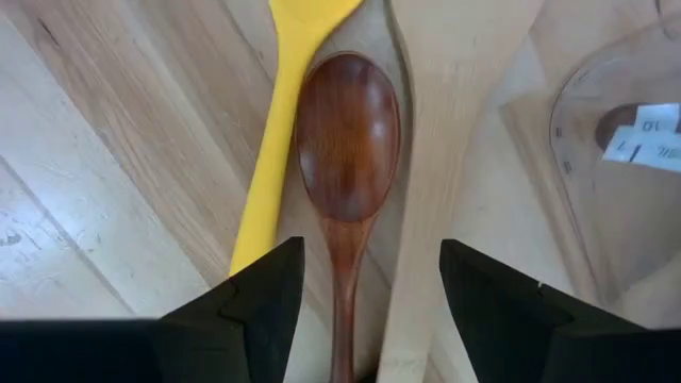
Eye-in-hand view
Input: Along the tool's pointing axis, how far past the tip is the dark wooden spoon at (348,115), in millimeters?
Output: 34
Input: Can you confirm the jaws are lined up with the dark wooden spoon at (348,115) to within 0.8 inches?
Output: no
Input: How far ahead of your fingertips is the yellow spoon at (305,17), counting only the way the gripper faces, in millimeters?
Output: 42
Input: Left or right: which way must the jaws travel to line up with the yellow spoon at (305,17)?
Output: left
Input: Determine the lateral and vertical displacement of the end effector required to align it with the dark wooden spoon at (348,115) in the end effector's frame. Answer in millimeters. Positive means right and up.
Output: [-8, 38]
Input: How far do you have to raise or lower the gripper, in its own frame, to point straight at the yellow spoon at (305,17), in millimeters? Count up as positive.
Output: 71
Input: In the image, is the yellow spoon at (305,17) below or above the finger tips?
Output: above
